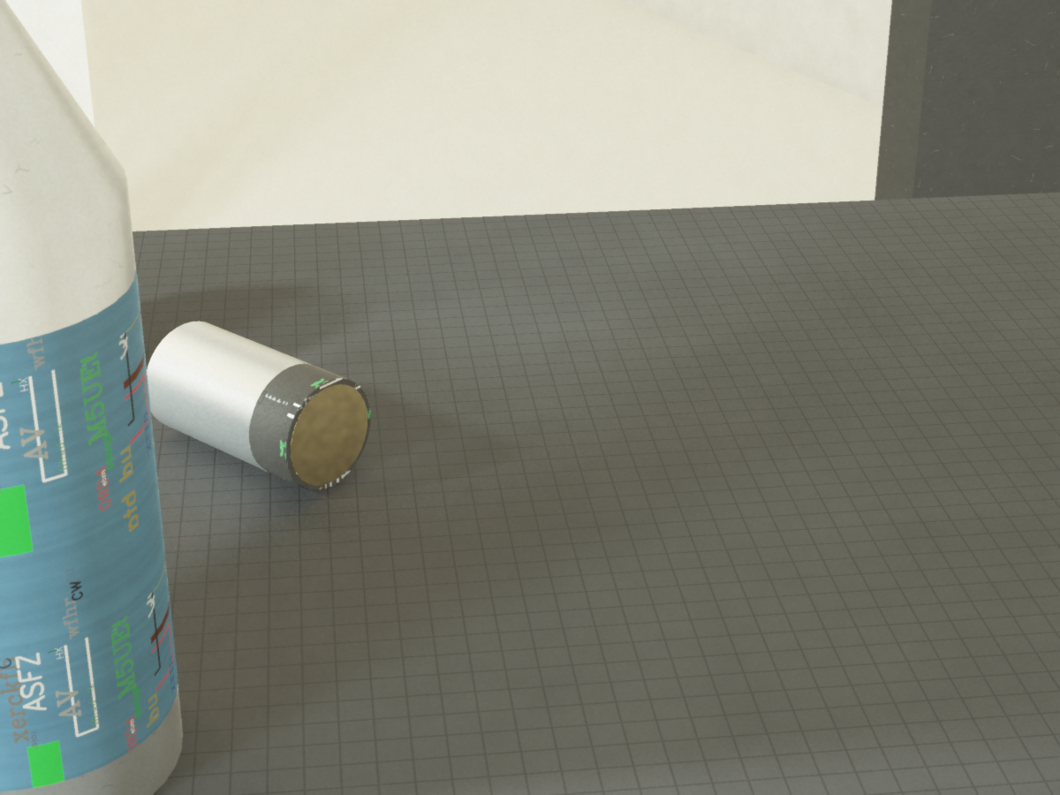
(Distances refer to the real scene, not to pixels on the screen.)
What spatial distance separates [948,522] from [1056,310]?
0.160 m

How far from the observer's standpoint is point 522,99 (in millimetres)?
3444

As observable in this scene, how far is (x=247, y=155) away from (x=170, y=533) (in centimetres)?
271.9

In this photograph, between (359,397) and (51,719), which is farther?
(359,397)

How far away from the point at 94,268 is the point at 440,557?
0.554ft

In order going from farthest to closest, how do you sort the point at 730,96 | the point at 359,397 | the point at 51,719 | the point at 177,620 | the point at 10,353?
the point at 730,96 → the point at 359,397 → the point at 177,620 → the point at 51,719 → the point at 10,353

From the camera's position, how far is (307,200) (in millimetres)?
2959

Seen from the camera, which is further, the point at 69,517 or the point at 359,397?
the point at 359,397

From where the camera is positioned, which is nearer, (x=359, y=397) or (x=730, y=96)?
(x=359, y=397)

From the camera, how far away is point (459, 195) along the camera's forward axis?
298.1cm

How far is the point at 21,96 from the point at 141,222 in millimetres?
2594

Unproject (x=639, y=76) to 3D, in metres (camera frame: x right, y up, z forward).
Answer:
(0.211, 0.617, 3.577)

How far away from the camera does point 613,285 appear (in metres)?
0.660

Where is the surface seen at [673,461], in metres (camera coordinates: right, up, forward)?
(0.042, -0.019, 0.542)

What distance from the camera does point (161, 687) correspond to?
401mm

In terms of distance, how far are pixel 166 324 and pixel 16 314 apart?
29.1 cm

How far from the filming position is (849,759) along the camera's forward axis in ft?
1.366

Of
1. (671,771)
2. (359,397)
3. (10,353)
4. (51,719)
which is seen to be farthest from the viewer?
(359,397)

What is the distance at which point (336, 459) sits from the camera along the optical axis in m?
0.526

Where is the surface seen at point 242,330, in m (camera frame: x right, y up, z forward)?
(-0.097, 0.022, 0.625)

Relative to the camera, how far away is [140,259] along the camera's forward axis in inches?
26.87

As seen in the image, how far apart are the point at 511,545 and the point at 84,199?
0.188 metres

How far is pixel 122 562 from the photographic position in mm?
377
